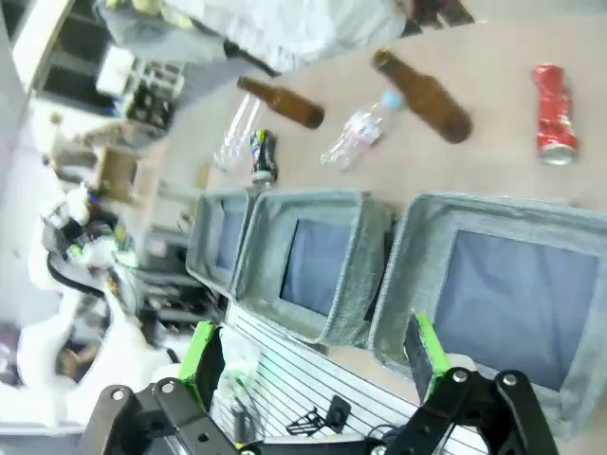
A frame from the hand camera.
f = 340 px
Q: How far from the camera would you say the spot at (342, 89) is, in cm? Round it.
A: about 66 cm
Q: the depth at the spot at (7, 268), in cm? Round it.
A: about 371 cm
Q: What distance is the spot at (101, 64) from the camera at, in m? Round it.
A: about 4.48 m
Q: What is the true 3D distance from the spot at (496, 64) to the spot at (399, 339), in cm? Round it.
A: about 43 cm
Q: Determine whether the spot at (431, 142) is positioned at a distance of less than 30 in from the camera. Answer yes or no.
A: yes
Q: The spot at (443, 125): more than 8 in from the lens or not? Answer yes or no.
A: yes
